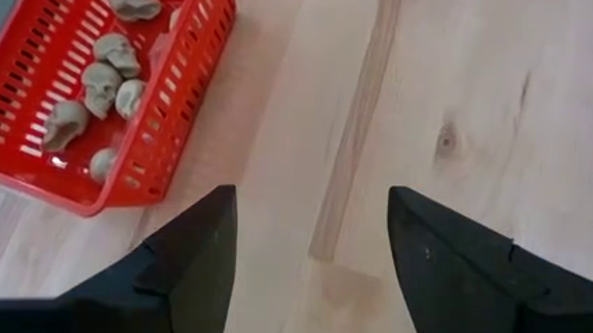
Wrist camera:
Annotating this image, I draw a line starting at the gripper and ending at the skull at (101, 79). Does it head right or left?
Left.
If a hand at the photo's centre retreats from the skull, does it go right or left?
Right.
